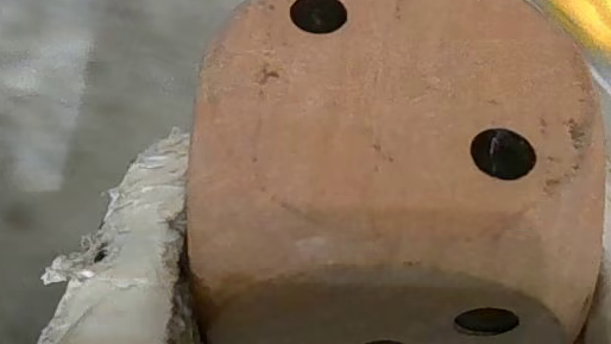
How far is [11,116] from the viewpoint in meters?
0.49

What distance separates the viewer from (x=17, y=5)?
1.559 feet

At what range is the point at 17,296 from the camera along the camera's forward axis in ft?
1.69

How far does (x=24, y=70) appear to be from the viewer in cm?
48.3

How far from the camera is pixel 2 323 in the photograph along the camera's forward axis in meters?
0.52

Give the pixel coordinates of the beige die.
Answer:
(396, 177)

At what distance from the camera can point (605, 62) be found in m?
0.45

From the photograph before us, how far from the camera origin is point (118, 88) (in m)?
0.48
